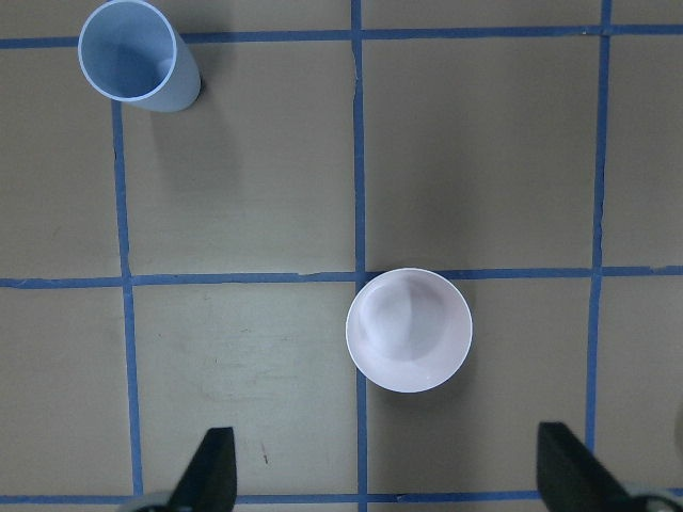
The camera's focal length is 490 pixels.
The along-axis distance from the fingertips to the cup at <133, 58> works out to 12.8 in.
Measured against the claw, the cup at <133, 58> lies left.
